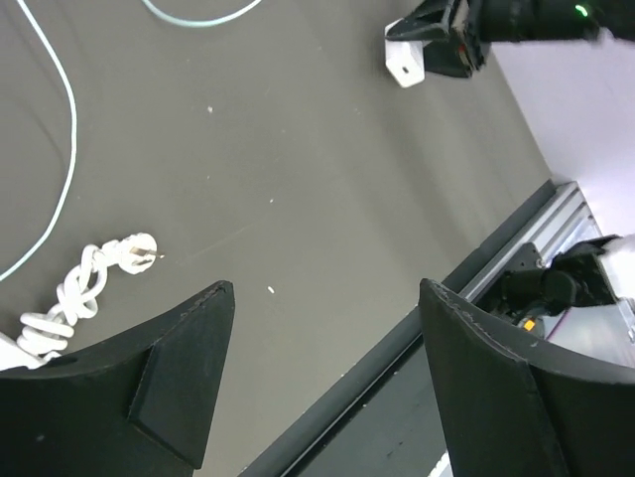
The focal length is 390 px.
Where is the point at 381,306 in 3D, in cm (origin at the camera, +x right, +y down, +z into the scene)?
(6.8, 7.7, 44.6)

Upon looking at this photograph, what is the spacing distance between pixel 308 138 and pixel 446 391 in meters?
0.360

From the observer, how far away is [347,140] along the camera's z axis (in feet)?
1.515

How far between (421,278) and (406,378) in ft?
0.395

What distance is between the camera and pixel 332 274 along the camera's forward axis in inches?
16.52

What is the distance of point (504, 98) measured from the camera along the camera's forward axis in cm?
65.2

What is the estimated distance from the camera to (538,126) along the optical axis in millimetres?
714

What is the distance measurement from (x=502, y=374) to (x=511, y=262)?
54.4 cm

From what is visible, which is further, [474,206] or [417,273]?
[474,206]

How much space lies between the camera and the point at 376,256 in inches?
17.89

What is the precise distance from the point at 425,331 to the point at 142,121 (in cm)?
31.9

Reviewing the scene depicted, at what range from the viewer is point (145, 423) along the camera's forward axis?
79mm

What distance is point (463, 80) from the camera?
1.971 feet

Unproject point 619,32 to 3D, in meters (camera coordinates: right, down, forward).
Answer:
(0.257, -0.179, 0.332)

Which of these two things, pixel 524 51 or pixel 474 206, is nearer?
pixel 474 206

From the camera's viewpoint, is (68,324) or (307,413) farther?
(307,413)

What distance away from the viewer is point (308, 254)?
0.408m

